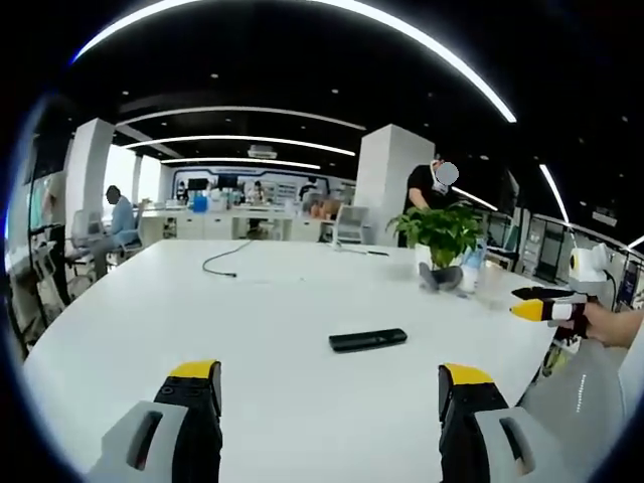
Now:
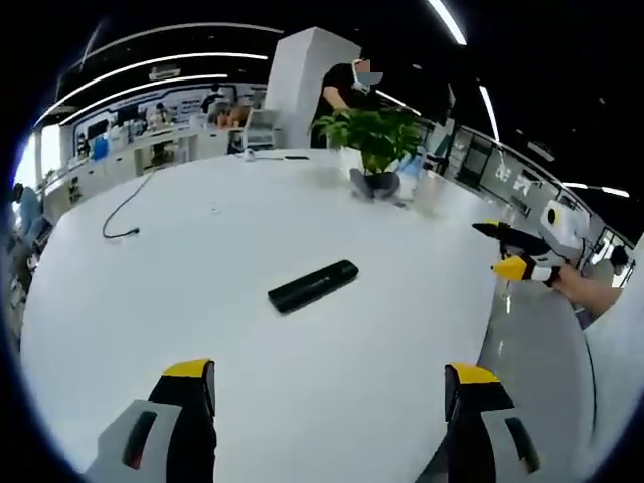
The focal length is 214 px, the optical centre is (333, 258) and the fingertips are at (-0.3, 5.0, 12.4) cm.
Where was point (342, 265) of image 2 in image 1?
[395, 332]
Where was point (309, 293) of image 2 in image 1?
[363, 345]
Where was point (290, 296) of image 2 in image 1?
[347, 343]
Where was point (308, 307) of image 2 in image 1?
[359, 355]
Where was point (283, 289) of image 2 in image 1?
[343, 337]
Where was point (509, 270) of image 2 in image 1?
[527, 311]
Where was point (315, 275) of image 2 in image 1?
[371, 334]
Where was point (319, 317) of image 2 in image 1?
[367, 365]
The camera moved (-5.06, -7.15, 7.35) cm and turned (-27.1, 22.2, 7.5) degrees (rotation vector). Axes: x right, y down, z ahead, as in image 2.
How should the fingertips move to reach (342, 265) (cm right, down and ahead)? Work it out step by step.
Same point in image 1: (395, 332)
Lens distortion: too large to triangulate
Estimated depth ≈ 34.9 cm
Right of the camera = (x - centre x) × depth / focal length = (342 - 333) × 34.9 / 214 = 1.5 cm
Down from the camera = (y - centre y) × depth / focal length = (265 - 258) × 34.9 / 214 = 1.1 cm
From the fingertips = (right, down, depth) - fingertips = (1.5, 1.1, 34.9) - (-0.3, 5.0, 12.4) = (1.8, -3.9, 22.5) cm
Would closing now pinch that exact spot? no
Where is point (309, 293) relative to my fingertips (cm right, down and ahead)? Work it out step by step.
Same point in image 1: (363, 345)
Lens distortion: too large to triangulate
Estimated depth ≈ 29.2 cm
Right of the camera = (x - centre x) × depth / focal length = (309 - 333) × 29.2 / 214 = -3.3 cm
Down from the camera = (y - centre y) × depth / focal length = (293 - 258) × 29.2 / 214 = 4.8 cm
From the fingertips = (right, down, depth) - fingertips = (-3.3, 4.8, 29.2) - (-0.3, 5.0, 12.4) = (-3.0, -0.2, 16.8) cm
Would closing now pinch that exact spot? no
